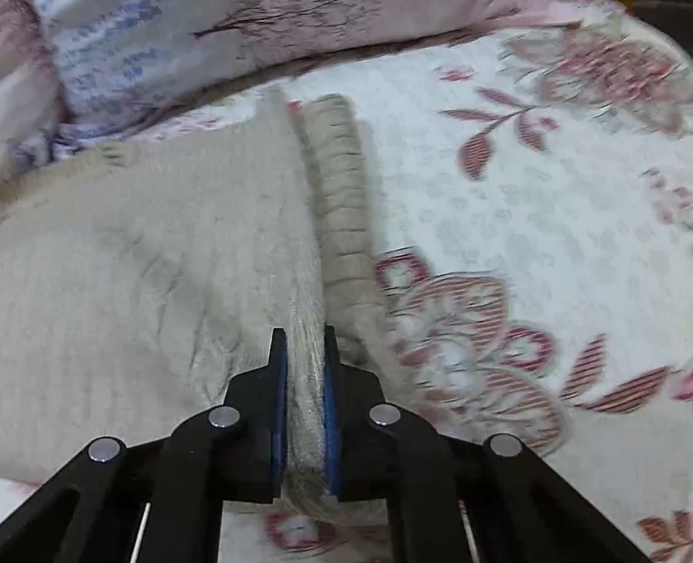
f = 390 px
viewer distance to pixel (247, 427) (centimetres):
8
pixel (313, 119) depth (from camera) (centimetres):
21
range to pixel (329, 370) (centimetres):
10
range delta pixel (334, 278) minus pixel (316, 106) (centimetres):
-6
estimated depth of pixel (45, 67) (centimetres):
23
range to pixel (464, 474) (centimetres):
7
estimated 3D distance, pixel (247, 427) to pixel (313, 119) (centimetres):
19
